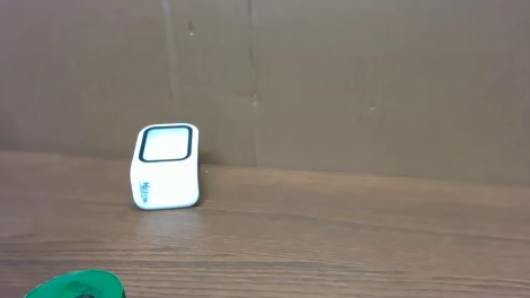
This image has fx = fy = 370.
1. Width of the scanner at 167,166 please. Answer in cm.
Around 9 centimeters, I'd say.
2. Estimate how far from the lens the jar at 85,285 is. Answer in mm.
I'd say 254 millimeters.
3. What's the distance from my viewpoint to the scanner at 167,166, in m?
Roughly 0.50 meters.
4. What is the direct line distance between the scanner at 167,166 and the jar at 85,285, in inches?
~11 inches
